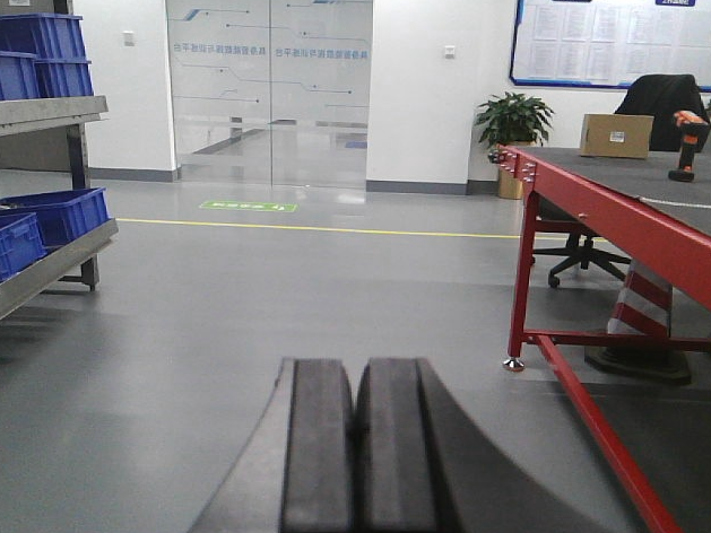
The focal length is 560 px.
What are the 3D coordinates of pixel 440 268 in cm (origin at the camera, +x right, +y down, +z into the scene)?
(48.4, 1.0, 317.2)

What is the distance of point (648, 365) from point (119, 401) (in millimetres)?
1857

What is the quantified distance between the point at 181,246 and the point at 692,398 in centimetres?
270.6

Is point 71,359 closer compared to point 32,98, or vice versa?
point 32,98

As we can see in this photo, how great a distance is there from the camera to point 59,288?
8.852 ft

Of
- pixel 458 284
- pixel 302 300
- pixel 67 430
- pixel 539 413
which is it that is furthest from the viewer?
pixel 458 284

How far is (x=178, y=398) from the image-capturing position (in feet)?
6.031

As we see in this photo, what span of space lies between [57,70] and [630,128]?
6.998 feet

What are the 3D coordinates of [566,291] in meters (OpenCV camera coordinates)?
(1.094, 0.131, 2.898)

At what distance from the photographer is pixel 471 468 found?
3.22 inches

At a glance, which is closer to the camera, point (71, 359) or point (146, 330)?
point (71, 359)

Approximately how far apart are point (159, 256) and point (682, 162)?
2.619 metres

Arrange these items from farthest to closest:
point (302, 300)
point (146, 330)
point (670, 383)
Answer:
point (302, 300), point (146, 330), point (670, 383)

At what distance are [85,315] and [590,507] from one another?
203.9cm

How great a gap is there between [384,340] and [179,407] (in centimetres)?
84.9

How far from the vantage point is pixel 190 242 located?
11.475ft

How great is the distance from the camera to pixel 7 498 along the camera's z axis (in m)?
1.394

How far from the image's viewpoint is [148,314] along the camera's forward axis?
244.0 cm

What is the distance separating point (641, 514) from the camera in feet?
4.237

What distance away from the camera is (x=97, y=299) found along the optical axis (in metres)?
2.583

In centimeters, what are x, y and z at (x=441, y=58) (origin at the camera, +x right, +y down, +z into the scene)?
(76.5, -185.8, 490.8)

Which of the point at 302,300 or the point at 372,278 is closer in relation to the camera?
the point at 302,300

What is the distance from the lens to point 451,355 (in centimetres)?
218.8
